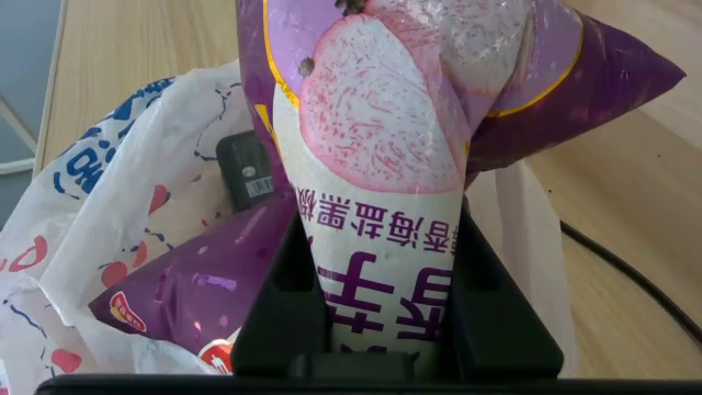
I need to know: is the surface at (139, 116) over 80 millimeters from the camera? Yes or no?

yes

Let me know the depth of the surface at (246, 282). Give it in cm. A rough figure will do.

10 centimeters

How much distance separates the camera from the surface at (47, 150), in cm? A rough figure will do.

26 centimeters

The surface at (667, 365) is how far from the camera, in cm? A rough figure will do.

20 centimeters

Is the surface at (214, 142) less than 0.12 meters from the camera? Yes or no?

no

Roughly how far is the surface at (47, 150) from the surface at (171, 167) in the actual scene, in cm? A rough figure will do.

15 centimeters

